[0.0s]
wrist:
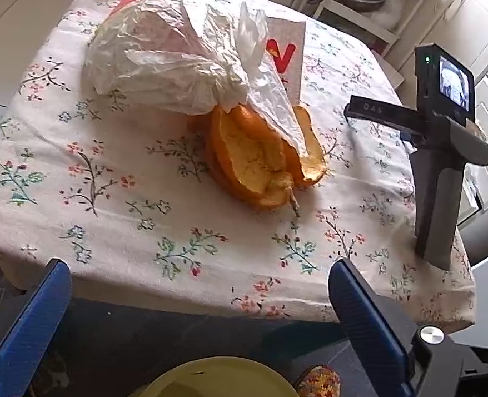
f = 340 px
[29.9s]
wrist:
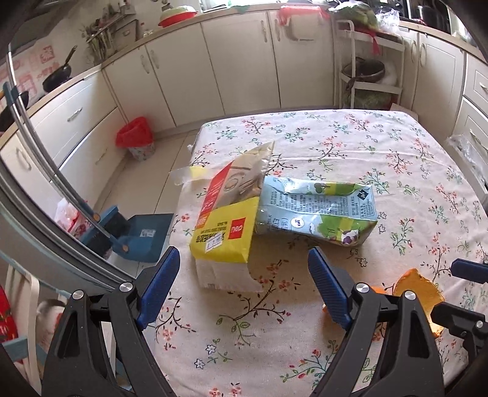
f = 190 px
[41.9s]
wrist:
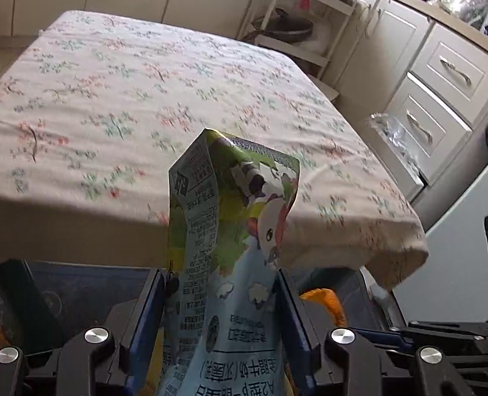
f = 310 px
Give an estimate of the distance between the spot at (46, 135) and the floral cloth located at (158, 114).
Somewhere around 0.117 m.
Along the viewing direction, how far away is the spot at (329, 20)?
Somewhere near 1.220 m.
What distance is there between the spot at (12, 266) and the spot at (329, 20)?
Around 1.465 m, point to point.
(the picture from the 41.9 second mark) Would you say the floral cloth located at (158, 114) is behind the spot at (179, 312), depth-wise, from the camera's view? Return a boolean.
True
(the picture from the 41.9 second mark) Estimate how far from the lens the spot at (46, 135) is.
About 0.212 m.
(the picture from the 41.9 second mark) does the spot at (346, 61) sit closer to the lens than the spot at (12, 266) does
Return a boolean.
False
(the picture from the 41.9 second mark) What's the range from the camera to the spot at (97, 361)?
The spot at (97, 361) sits about 0.061 m away.
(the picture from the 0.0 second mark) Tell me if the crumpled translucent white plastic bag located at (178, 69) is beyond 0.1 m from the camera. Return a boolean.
True
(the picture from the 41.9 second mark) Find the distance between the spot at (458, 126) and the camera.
I'd estimate 0.709 m.
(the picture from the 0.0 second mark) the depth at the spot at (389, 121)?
It's roughly 0.308 m from the lens.
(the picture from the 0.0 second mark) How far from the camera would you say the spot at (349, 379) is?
About 0.669 m from the camera.
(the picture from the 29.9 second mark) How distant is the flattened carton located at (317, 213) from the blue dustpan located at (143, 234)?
Roughly 0.762 m.
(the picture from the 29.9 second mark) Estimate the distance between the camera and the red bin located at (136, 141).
Somewhere near 1.024 m.
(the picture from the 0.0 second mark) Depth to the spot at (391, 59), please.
Roughly 1.185 m from the viewpoint.
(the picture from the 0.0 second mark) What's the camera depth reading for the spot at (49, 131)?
0.205 m or so.
